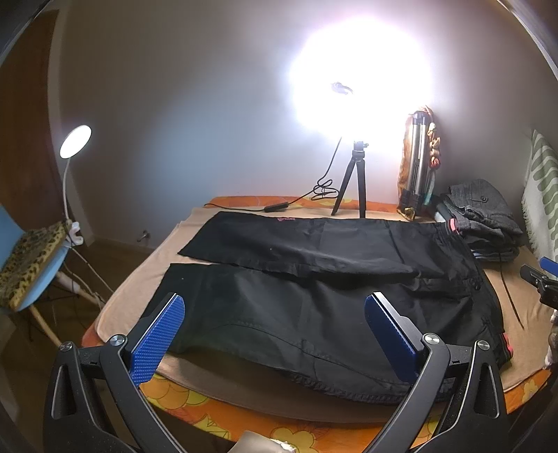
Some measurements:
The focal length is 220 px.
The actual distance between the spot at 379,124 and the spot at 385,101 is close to 7 cm.
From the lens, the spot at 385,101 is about 45 cm away.
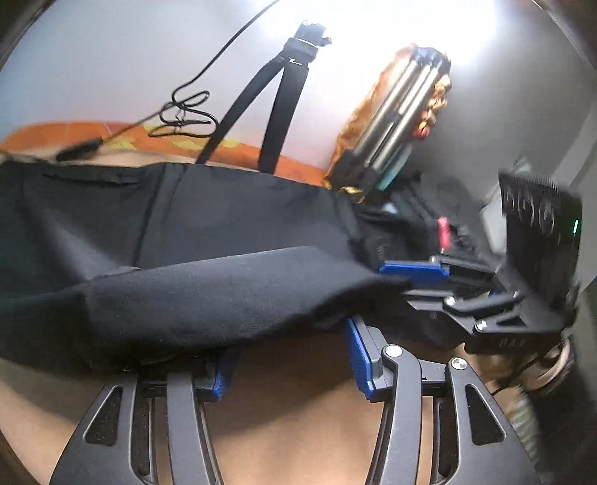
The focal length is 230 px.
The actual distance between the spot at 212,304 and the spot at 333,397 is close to 15 cm.
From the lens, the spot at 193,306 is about 7 cm away.
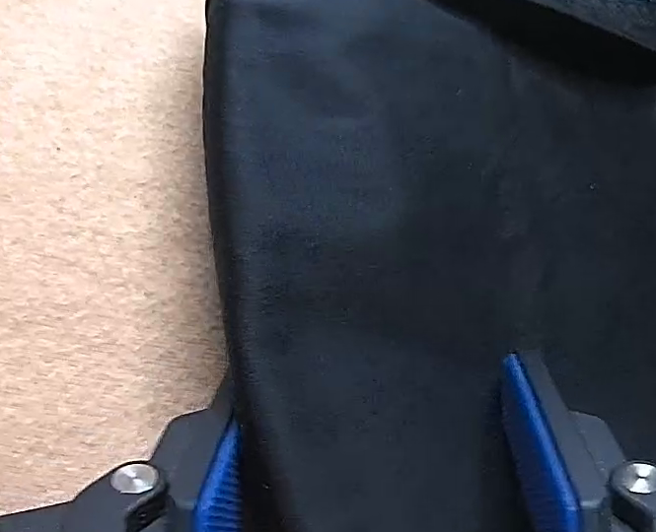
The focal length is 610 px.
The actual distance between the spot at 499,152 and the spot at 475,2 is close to 4 cm.
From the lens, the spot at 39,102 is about 14 cm away.
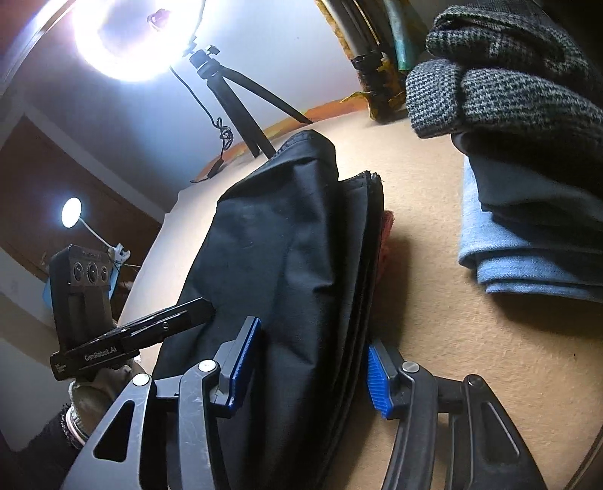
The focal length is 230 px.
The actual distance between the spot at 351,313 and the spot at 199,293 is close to 13 cm.
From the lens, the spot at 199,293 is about 17 cm away.
